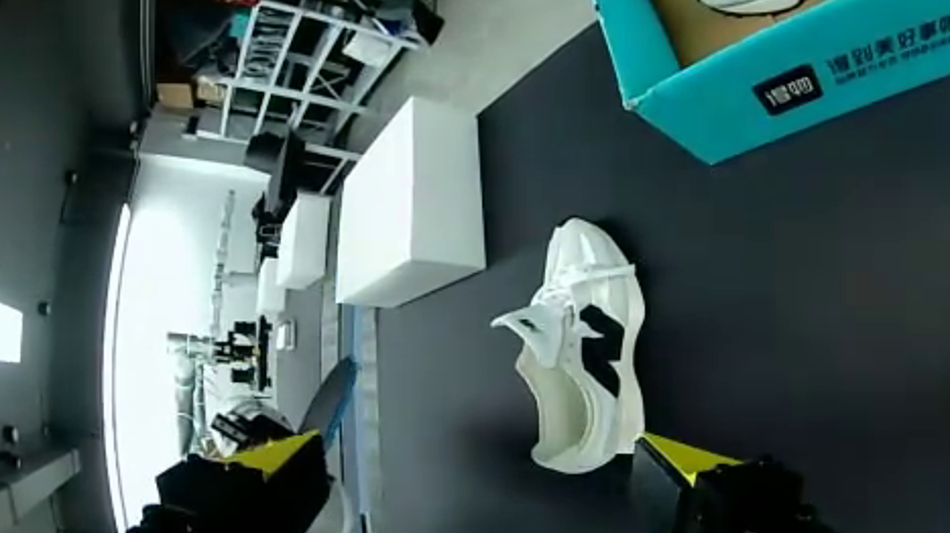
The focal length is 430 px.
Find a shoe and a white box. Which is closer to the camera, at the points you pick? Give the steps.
Shoe: pixel (578, 328), depth: about 42.6 cm
White box: pixel (411, 237), depth: about 62.8 cm
Depths: 42.6 < 62.8
Answer: shoe
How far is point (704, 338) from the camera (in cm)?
38.7
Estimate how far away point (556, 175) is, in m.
0.59
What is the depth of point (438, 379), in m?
0.80
